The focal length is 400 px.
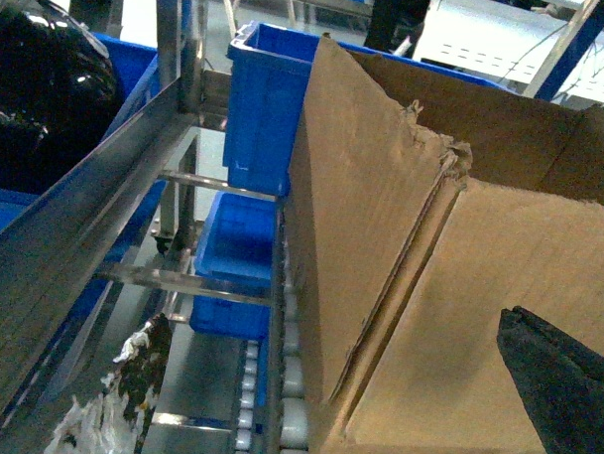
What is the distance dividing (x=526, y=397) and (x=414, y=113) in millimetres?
124

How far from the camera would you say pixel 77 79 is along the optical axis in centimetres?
67.3

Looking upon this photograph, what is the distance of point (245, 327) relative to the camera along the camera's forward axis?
0.803 m

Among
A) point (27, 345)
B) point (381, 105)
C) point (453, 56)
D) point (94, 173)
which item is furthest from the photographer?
point (453, 56)

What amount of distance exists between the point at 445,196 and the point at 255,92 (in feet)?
1.249

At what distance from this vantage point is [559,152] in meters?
0.468

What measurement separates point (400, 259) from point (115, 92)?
737mm

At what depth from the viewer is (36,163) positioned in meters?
0.656

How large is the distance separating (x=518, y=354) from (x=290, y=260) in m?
0.324

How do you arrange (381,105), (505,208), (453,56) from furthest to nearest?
(453,56), (381,105), (505,208)

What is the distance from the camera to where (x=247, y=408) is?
0.721 metres

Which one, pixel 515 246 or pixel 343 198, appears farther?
pixel 343 198

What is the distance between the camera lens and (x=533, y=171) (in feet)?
1.579

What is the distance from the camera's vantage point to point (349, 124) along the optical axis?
25.8 centimetres

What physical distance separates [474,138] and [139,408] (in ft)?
1.505

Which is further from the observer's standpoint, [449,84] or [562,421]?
[449,84]

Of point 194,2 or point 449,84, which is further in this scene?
point 194,2

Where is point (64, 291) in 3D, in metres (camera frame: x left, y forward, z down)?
(0.200, 0.338, 0.055)

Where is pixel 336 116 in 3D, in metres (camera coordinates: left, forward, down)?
(-0.026, 0.296, -0.081)

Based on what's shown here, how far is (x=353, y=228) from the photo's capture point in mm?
217

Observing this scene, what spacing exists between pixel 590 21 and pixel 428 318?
784 mm

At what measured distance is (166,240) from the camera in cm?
109.6

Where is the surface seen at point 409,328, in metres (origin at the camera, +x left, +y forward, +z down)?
(-0.042, 0.158, 0.040)
